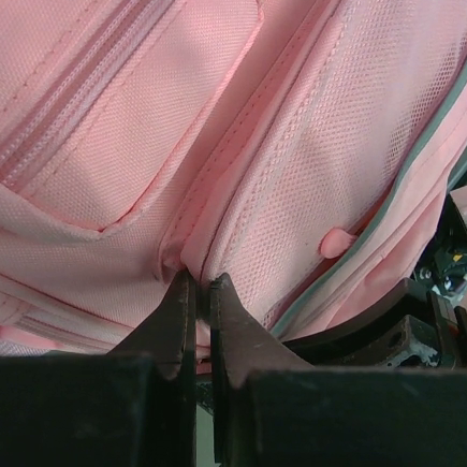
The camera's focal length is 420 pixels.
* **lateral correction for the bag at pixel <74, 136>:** left: 3.4 cm
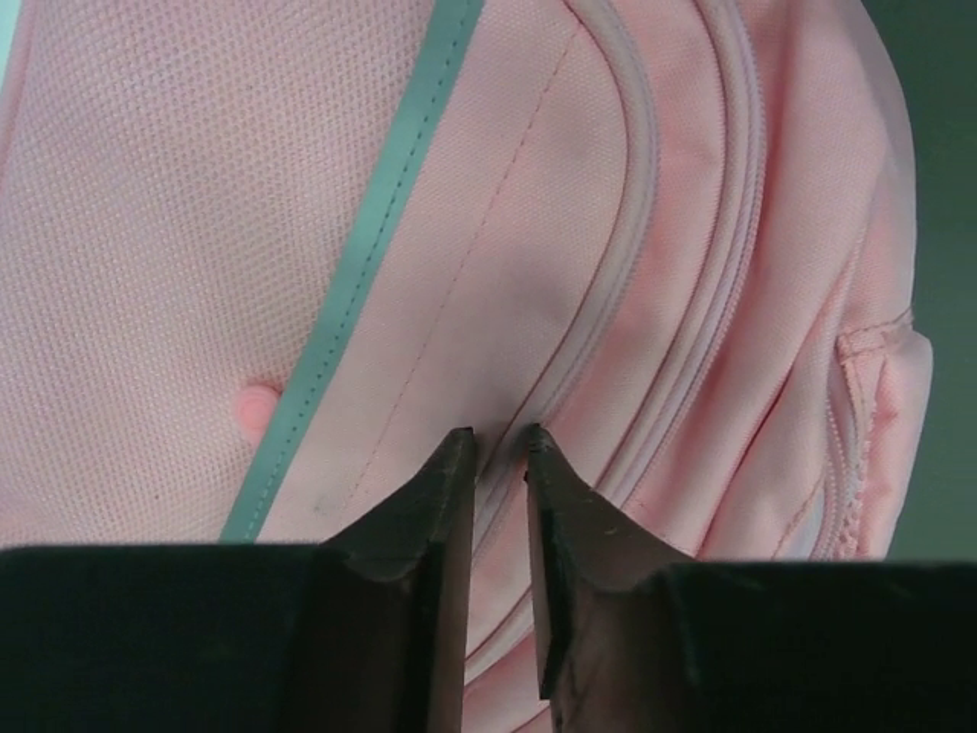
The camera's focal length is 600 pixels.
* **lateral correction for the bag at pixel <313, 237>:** left: 4.4 cm
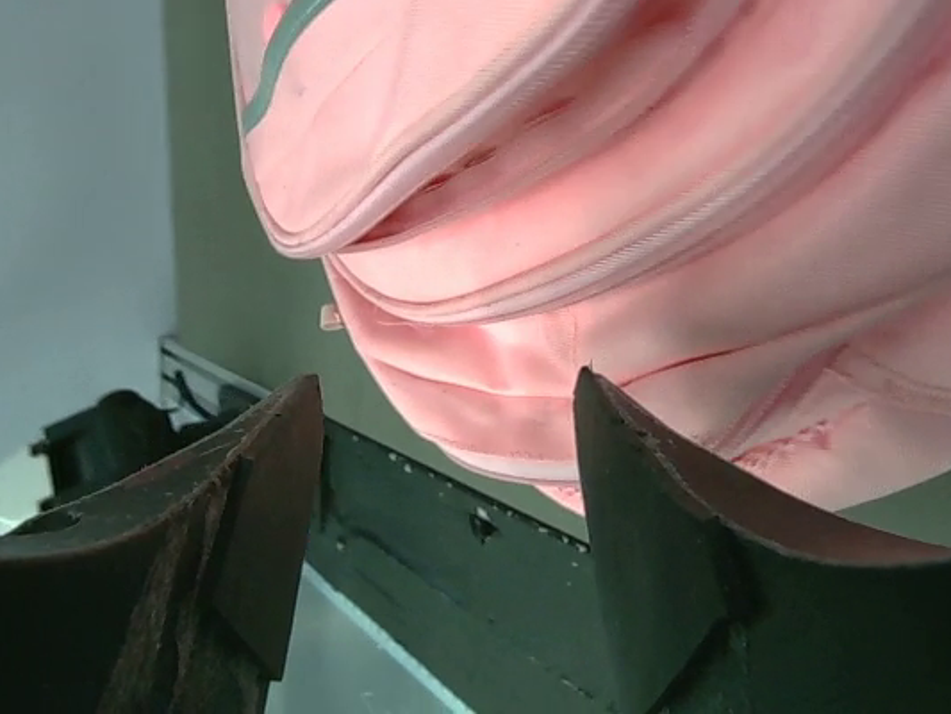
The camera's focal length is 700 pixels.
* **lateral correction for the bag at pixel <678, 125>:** right: 4.6 cm
